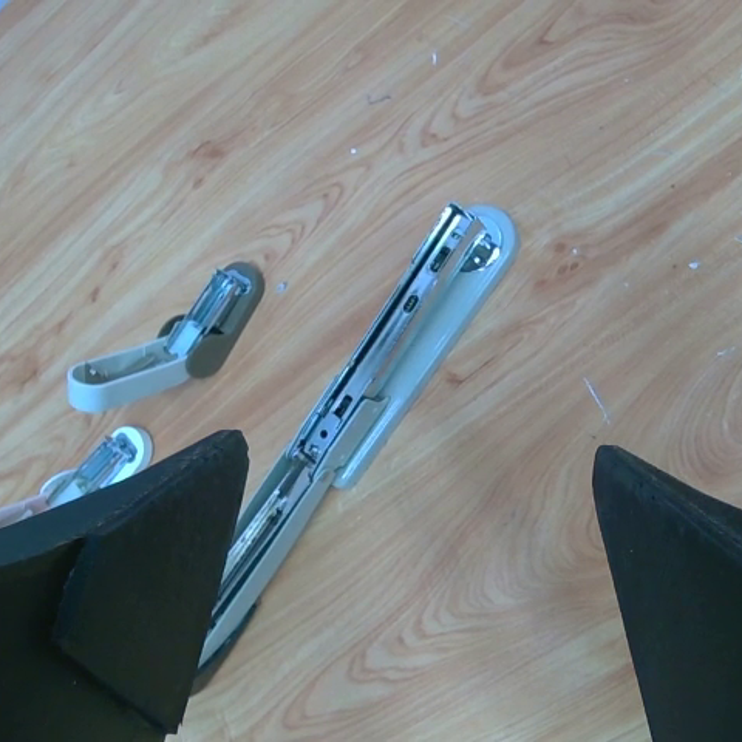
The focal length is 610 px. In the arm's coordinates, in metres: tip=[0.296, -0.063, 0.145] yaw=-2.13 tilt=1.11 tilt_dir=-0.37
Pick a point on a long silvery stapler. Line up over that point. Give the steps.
Long silvery stapler: pixel (469, 248)
Spot straight below the gripper: (524, 475)
Error right in the picture: about -0.020 m
Error up in the picture: about 0.102 m
Picture right, in the arm's axes = (cos(yaw), sin(yaw)) = (cos(-2.13), sin(-2.13)) = (-0.531, -0.848)
Picture up, in the arm's axes = (-sin(yaw), cos(yaw)) = (0.848, -0.531)
Move = error right * picture right + error up * picture up = -0.020 * (-0.531, -0.848) + 0.102 * (0.848, -0.531) = (0.097, -0.037) m
Goal = tip + move = (0.296, -0.063) + (0.097, -0.037) = (0.393, -0.100) m
Distance to move = sqrt(0.097^2 + (-0.037)^2) = 0.104 m
Lined up already (within 0.02 m)? 0.104 >= 0.02, so no
